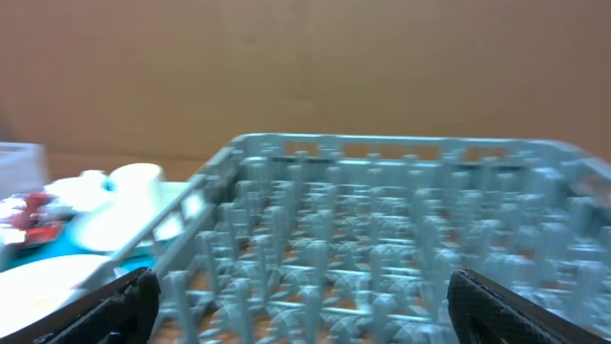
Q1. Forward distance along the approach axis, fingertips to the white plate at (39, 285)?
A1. 18.0cm more.

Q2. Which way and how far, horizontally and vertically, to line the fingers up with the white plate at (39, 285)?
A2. The move is 28.9cm to the left and 18.2cm down.

